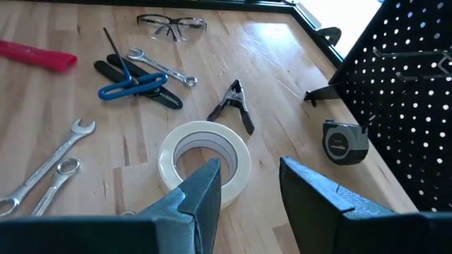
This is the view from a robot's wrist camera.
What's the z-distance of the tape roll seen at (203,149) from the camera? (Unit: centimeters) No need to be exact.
About 33 cm
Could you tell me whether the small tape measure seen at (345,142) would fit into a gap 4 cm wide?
No
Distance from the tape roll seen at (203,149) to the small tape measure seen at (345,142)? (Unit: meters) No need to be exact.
About 0.20 m
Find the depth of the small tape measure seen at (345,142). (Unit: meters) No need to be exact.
About 0.31 m
